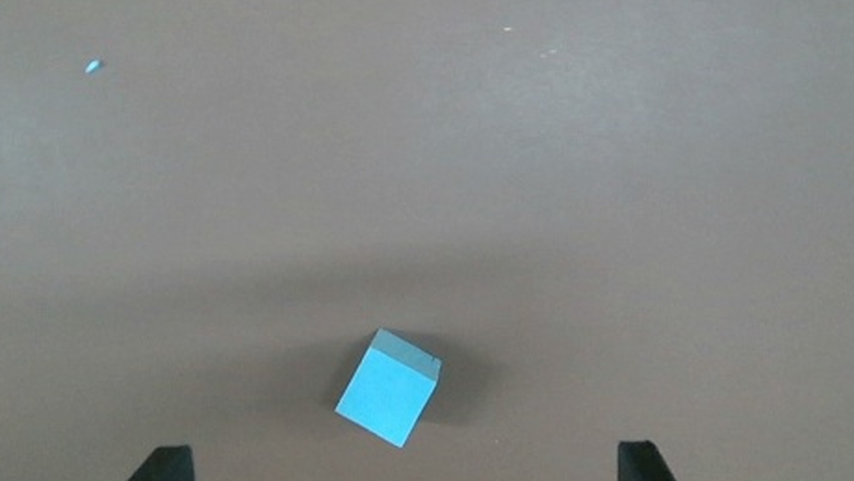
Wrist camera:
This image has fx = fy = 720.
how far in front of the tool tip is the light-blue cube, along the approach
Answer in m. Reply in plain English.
0.368 m or so.

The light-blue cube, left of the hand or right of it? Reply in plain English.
For the light-blue cube, it's left.

